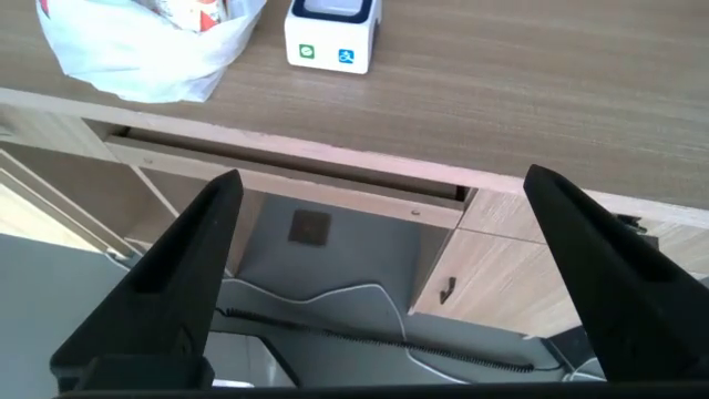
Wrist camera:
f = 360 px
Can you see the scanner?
Yep
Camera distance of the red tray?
Not in view
